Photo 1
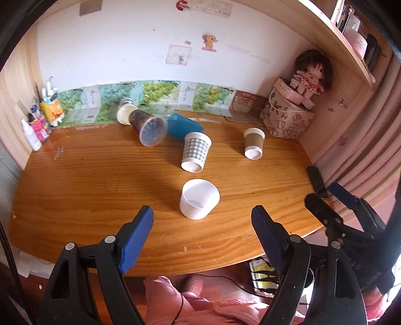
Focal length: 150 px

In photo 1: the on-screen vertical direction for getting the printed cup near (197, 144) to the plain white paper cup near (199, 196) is down
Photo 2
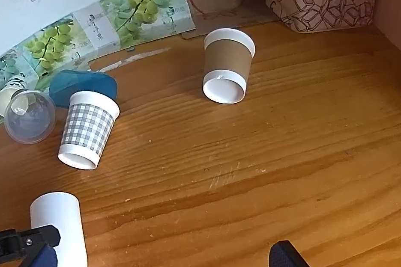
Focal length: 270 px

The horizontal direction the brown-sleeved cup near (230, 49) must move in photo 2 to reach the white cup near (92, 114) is left.
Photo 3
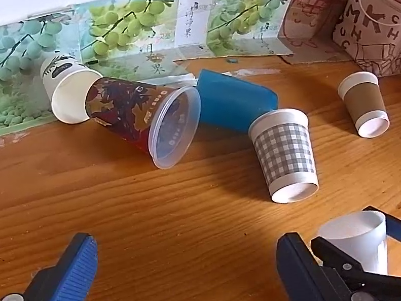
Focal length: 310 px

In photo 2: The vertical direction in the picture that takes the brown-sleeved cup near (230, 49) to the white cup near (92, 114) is down.
